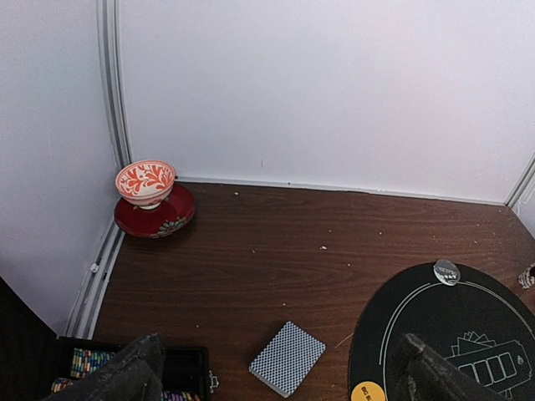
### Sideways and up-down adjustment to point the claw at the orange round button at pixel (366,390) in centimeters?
11.8 right; 25.3 down

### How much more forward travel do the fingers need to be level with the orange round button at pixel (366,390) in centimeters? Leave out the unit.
11.6

